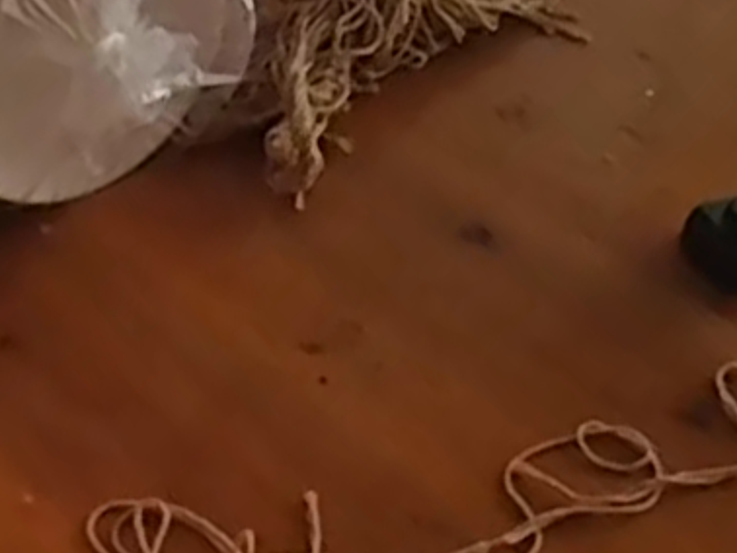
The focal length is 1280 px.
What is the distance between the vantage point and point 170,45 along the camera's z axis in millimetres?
545

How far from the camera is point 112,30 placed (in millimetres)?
558

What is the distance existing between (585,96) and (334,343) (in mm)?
232

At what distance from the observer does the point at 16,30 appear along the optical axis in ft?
1.75

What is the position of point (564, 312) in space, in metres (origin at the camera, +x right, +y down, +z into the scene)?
(0.087, 0.016, 0.569)

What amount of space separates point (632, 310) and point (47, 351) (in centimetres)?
25.8

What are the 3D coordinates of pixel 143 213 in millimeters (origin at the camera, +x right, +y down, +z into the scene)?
(-109, -30, 624)

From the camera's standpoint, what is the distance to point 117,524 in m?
0.48

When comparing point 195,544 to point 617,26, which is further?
point 617,26

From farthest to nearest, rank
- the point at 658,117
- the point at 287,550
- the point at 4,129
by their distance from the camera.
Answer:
the point at 658,117 > the point at 4,129 > the point at 287,550

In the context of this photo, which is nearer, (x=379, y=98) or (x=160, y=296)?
(x=160, y=296)

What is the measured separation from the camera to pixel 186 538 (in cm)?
47.5

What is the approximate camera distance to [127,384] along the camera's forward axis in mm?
540

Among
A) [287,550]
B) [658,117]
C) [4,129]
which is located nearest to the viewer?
[287,550]

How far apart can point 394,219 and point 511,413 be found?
0.433ft

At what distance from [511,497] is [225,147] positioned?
0.26 meters

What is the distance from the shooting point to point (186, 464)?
0.50 meters

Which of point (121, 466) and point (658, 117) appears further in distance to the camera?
point (658, 117)

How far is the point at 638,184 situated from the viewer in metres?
0.64

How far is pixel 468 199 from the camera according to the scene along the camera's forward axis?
2.073ft

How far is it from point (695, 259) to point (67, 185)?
0.972 ft

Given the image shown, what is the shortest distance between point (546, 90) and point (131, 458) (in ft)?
1.08

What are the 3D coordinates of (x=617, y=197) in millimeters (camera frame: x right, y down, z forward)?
(122, -38, 635)
